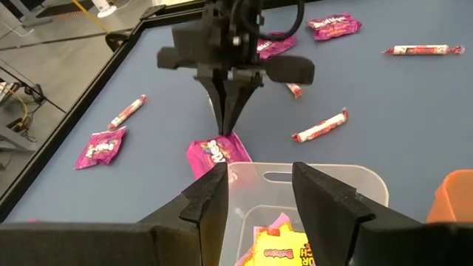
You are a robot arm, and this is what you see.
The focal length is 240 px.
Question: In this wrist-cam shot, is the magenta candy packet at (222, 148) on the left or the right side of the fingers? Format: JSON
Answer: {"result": "left"}

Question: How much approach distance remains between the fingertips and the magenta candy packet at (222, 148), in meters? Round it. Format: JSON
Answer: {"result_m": 0.19}

